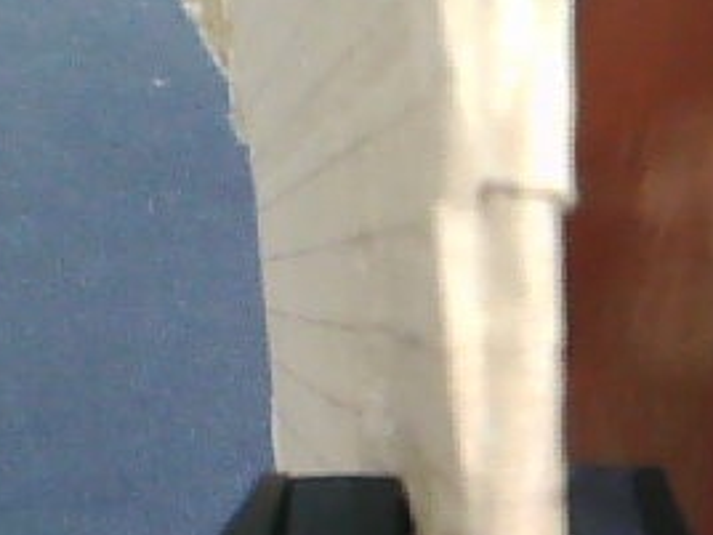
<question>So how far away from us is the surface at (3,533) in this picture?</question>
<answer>The depth is 53.5 cm.</answer>
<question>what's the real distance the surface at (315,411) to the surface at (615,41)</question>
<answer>Straight line: 7.1 cm.</answer>
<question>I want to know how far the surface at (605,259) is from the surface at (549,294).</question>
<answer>Roughly 12.1 cm.</answer>
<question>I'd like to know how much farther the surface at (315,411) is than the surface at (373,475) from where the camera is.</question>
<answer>About 5.2 cm further away.</answer>
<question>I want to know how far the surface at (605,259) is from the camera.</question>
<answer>Maybe 20.0 cm.</answer>
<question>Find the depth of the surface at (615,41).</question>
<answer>18.6 cm, roughly.</answer>
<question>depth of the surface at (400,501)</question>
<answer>I'd estimate 9.9 cm.</answer>
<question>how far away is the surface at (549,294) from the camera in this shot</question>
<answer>8.2 cm, roughly.</answer>
